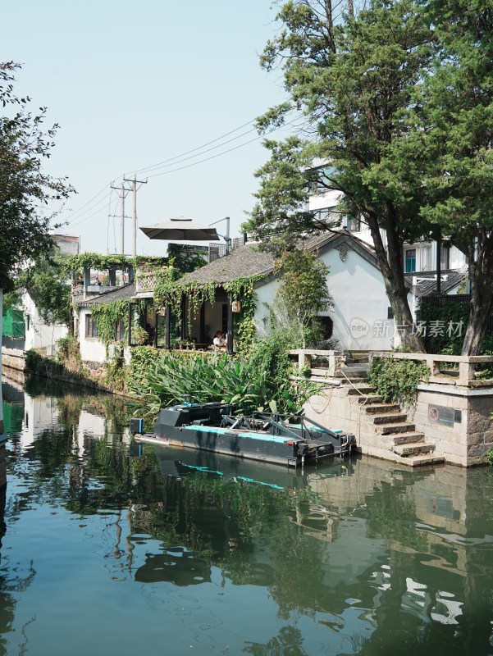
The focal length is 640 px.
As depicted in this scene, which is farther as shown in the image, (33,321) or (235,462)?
(33,321)

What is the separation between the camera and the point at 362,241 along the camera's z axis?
23469 mm

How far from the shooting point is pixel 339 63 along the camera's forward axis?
1605cm

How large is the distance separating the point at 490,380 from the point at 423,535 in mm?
5787

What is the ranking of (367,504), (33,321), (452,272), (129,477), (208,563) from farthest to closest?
(33,321)
(452,272)
(129,477)
(367,504)
(208,563)

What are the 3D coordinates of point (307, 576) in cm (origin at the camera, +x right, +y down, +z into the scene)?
(85, 350, 895)

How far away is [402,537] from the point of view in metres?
10.5

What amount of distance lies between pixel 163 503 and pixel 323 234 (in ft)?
47.0

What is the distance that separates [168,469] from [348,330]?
10.9 m

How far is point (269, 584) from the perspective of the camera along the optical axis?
28.5 ft

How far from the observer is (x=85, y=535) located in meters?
10.6

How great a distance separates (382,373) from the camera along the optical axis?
1731 cm

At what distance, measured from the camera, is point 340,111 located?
16359 millimetres

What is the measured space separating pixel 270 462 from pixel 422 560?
6.64 m

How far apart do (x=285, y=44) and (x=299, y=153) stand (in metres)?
3.18

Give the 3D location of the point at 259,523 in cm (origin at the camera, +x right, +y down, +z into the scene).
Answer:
(23, 347, 1131)

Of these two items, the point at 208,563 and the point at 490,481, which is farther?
the point at 490,481

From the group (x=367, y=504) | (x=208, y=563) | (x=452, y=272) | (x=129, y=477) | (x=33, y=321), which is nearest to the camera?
(x=208, y=563)

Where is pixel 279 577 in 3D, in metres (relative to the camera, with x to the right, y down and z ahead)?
(0.46, 3.49, 8.90)

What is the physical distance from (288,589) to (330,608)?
2.40 ft

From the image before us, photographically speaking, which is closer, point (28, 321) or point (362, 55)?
point (362, 55)

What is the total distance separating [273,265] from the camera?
2314cm

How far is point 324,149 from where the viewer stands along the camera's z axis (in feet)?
54.1
